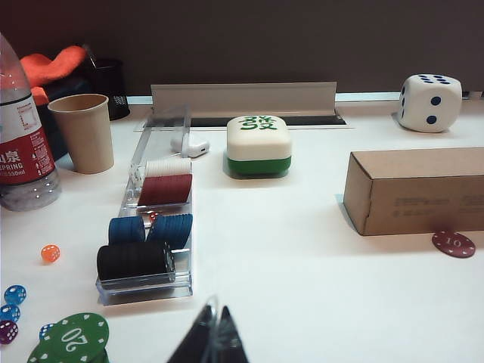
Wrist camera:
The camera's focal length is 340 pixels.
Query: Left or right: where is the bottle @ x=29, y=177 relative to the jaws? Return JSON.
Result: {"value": "left"}
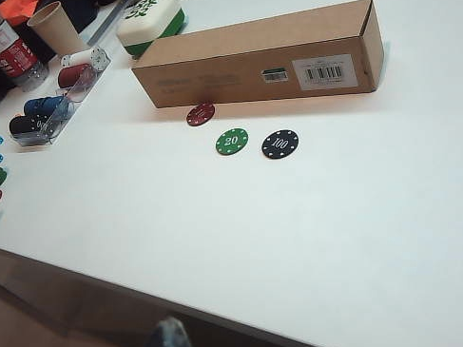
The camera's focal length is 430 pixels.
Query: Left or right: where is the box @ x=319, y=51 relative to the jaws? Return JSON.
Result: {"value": "right"}
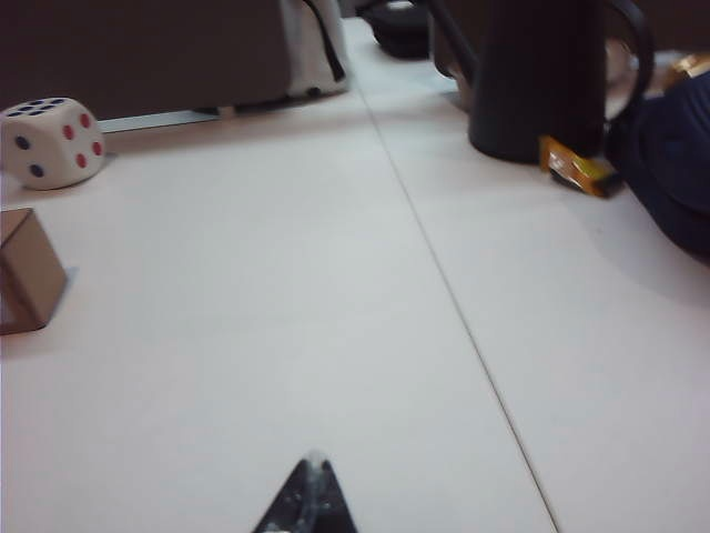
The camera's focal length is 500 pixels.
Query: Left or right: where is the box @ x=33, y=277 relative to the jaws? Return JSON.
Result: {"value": "left"}
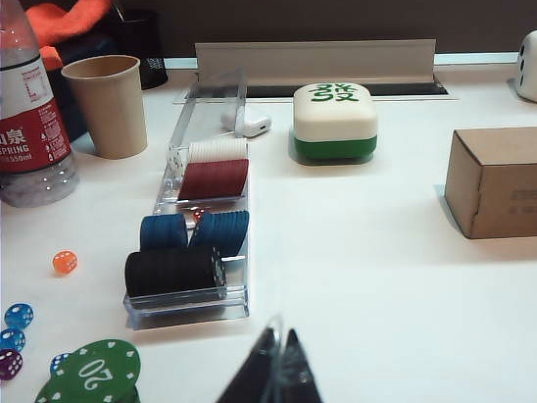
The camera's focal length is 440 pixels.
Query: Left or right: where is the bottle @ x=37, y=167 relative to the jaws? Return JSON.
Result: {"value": "left"}
